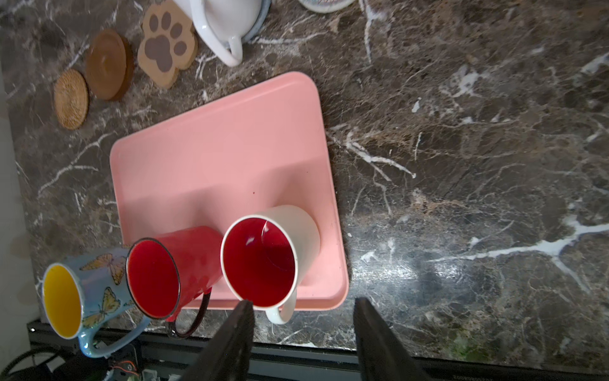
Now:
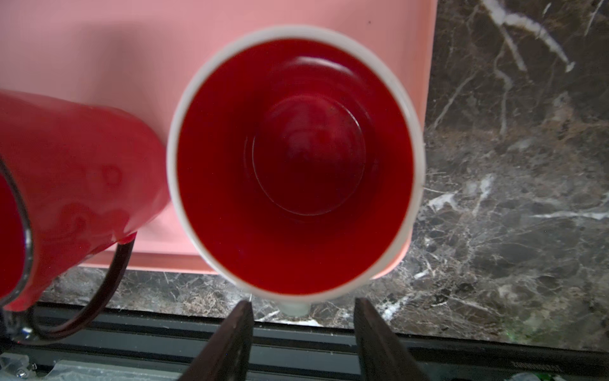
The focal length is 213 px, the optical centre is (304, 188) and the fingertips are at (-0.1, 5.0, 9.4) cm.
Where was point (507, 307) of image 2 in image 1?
[436, 329]
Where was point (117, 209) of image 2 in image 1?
[204, 275]
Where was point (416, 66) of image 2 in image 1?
[331, 189]
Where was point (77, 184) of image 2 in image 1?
[192, 267]
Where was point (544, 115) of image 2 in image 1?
[410, 201]
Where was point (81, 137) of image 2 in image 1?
[193, 246]
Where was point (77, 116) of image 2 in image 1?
[191, 237]
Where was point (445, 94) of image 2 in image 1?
[352, 198]
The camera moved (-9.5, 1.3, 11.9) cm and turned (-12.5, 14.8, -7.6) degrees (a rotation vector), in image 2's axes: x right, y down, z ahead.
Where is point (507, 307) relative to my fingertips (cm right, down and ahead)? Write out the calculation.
Match in image 1: (436, 329)
Lens distortion: small
Without the rotation = (436, 329) rotated by (12.5, -14.8, 7.6) degrees = (347, 269)
Disparity in x = 347 - 507 = -160 px
Pixels from centre = 347 - 304 = 43 px
Depth = (focal length * move right - pixels from centre * move ahead) / disparity = (213 * (-9.5) - 43 * 11.9) / (-160) = (-2023.5 - 511.7) / (-160) = -2535.2 / (-160) = 15.8 cm
Right of the camera: about 15.0 cm
Down from the camera: about 8.3 cm
Offset = (right, down, depth) - fingertips = (15.0, 8.3, 15.8) - (-0.1, 5.0, 9.4) = (15.1, 3.3, 6.4) cm
If I closed now, would that point be between the fingertips? no
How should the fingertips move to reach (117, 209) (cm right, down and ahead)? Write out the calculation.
Match in image 1: (204, 275)
Lens distortion: small
Without the rotation = (204, 275) rotated by (12.5, -14.8, 7.6) degrees = (126, 216)
Disparity in x = 126 - 117 = 9 px, too small to triangulate
Estimated depth: about 11.6 cm
Right of the camera = (x - centre x) * depth / focal length = (117 - 304) * 11.6 / 213 = -10.2 cm
Down from the camera = (y - centre y) * depth / focal length = (209 - 188) * 11.6 / 213 = 1.1 cm
Offset = (right, down, depth) - fingertips = (-10.2, 1.1, 11.6) - (-0.1, 5.0, 9.4) = (-10.1, -3.9, 2.2) cm
If I closed now, would that point be between the fingertips? no
